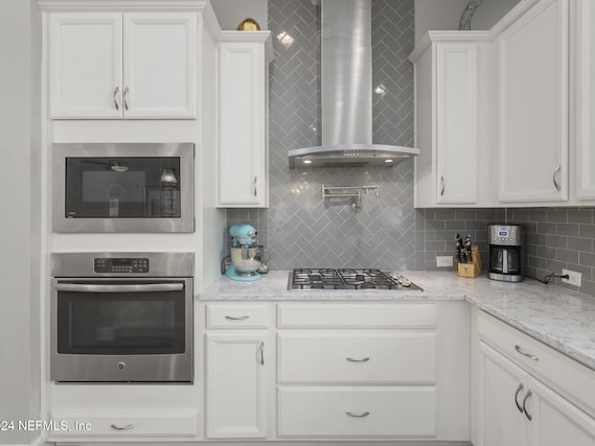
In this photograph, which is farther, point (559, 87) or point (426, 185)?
point (426, 185)

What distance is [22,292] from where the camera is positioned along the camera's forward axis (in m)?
1.90

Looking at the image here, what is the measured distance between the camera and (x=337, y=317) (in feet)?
6.31

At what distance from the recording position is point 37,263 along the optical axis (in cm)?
194

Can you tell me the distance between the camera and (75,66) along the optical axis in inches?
76.9

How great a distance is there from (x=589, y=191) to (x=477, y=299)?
69cm

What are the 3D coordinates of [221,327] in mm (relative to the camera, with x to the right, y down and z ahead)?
(-404, 557, 1938)

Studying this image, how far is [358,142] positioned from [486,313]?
123cm

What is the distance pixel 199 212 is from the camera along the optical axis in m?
1.95

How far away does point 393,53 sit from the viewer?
2.59m

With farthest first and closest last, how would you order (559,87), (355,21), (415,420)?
(355,21) > (415,420) > (559,87)

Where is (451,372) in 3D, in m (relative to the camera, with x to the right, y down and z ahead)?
(0.83, 0.80, 1.90)

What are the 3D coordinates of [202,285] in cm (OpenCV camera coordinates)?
(-52, 34, 199)

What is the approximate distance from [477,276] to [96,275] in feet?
7.59

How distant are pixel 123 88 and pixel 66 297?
1.14 meters

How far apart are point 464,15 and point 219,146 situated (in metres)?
1.88

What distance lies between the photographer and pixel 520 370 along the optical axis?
144 cm

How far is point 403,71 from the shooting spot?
2590 millimetres

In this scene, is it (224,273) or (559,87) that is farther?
(224,273)

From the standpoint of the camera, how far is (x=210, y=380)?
1.94m

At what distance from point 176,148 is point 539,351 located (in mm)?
1885

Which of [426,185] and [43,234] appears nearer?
[43,234]

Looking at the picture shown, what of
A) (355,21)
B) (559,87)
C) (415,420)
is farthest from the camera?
(355,21)
